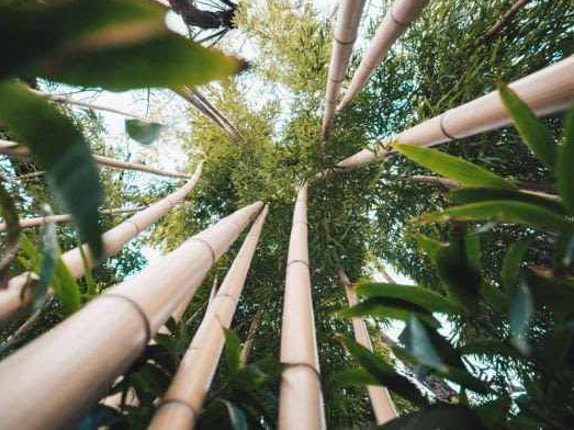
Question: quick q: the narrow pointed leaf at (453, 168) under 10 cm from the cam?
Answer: No

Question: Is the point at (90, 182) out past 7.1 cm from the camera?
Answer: Yes

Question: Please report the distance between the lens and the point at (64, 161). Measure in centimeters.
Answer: Roughly 15.7 cm from the viewpoint.

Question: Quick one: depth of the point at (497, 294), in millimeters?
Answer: It's 277 mm away.

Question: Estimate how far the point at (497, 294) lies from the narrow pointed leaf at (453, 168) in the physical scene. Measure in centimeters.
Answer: Estimated: 10.2 cm.

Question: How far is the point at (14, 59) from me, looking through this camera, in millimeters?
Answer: I'd say 117 mm.

